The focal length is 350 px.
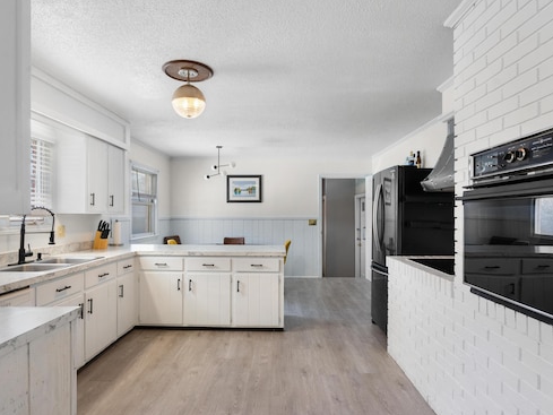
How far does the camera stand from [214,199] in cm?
668

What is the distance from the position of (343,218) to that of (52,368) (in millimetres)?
6778

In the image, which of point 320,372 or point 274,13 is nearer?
point 274,13

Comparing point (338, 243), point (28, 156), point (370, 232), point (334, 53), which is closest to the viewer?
point (28, 156)

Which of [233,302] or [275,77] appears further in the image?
[233,302]

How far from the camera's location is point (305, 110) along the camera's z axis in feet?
12.1

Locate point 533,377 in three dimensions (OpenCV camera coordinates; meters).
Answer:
(0.98, 0.65, 1.34)

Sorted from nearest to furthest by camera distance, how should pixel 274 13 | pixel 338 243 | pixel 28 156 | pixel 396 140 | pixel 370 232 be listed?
pixel 28 156 → pixel 274 13 → pixel 396 140 → pixel 370 232 → pixel 338 243

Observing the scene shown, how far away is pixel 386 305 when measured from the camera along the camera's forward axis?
3445 mm

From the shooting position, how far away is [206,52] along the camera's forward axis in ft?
7.87

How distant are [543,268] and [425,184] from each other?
1.63 metres

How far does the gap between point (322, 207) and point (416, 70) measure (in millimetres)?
4441

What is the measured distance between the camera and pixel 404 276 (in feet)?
8.86

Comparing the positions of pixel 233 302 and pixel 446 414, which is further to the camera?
pixel 233 302

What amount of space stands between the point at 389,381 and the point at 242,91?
8.62ft

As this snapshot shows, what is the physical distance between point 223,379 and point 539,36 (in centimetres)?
265

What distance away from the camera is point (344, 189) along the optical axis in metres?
7.54

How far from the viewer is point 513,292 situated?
55.7 inches

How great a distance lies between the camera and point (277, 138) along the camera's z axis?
16.3 feet

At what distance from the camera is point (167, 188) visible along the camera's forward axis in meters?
6.54

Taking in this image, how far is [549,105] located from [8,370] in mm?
1965

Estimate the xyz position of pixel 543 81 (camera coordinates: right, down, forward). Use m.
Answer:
(1.01, -0.47, 1.35)

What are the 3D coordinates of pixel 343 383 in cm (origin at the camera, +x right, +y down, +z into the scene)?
(48, 127, 249)
